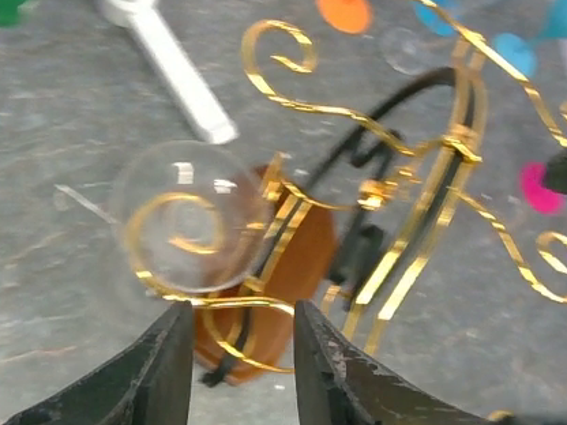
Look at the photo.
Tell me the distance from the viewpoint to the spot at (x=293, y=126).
61.2 cm
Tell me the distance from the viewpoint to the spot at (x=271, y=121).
60.2 cm
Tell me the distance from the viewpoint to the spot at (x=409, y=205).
64.7 cm
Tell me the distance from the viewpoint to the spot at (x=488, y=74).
77.8 cm
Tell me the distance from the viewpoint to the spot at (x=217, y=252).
23.4 cm
